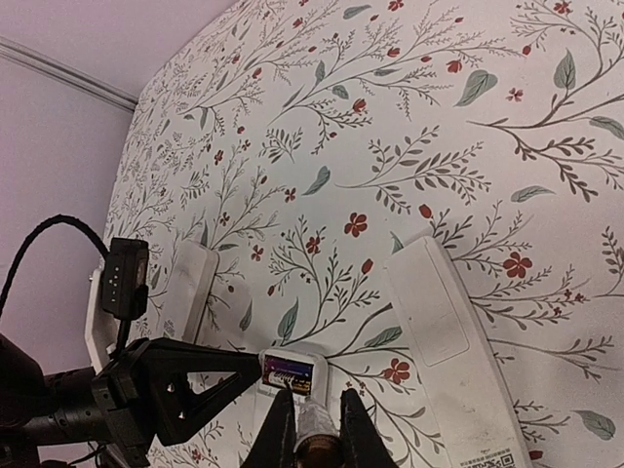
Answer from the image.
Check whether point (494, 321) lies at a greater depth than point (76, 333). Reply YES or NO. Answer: NO.
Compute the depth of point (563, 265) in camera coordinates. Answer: 13.2 centimeters or so.
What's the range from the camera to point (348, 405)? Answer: Looks like 7.8 centimeters.
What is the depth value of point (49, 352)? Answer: Around 46.5 centimeters.
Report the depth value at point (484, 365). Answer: It's roughly 12.9 centimeters from the lens.
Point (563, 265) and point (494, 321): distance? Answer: 4.5 centimeters
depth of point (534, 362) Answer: That's 13.0 centimeters.
